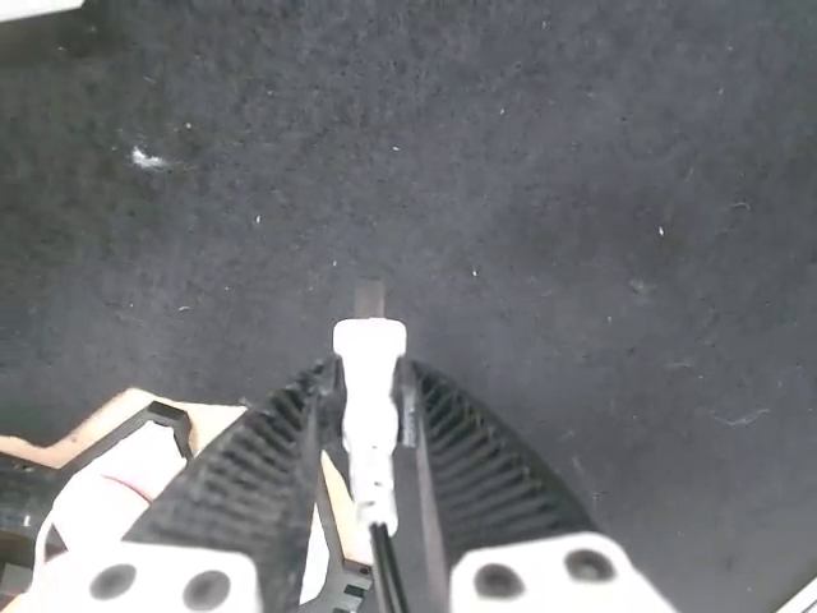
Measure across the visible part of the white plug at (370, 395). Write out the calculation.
Actual span ≈ 4.3 cm
Endpoints: (370, 318), (370, 524)
Span in the image = 524 - 318 = 206 px
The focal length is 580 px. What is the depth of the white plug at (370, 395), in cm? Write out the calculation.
Depth = focal length * actual span / span in the image = 580 * 4.3 / 206 = 12.1 cm
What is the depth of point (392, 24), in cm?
15.4
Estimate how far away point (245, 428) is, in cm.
10.2
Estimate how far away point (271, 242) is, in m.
0.18
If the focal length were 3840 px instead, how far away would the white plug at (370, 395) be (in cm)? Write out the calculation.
Depth = focal length * actual span / span in the image = 3840 * 4.3 / 206 = 80.2 cm
